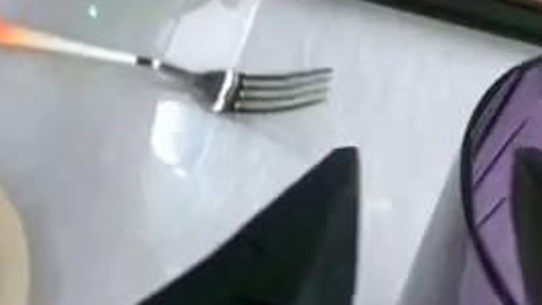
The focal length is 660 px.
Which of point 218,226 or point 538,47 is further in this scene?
point 538,47

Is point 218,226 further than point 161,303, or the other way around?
point 218,226

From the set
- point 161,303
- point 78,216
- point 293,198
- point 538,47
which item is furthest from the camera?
point 538,47

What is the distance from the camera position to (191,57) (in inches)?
14.27

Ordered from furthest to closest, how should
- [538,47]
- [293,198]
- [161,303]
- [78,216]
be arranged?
1. [538,47]
2. [78,216]
3. [293,198]
4. [161,303]

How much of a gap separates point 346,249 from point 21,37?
31.0cm

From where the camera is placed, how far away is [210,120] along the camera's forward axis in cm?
34.1

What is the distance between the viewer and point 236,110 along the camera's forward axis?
0.343 meters

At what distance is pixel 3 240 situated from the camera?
0.913 feet

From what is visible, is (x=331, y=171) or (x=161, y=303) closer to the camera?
(x=161, y=303)

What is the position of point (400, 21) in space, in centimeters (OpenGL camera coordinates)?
(7.8, 7.9, -39.0)

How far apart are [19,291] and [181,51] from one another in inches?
5.83

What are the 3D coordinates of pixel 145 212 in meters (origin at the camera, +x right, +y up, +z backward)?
(-0.054, -0.025, -0.311)

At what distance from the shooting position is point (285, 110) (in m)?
0.347

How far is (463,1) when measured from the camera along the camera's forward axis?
15.31 inches

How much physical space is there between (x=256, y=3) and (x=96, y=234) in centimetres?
16.1

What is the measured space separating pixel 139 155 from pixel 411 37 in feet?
0.552

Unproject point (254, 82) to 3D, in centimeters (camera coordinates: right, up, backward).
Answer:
(-0.8, 3.7, -35.2)

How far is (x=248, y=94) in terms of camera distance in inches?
13.72

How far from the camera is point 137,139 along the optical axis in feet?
1.089

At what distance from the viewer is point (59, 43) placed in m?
0.357

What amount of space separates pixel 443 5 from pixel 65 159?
225mm
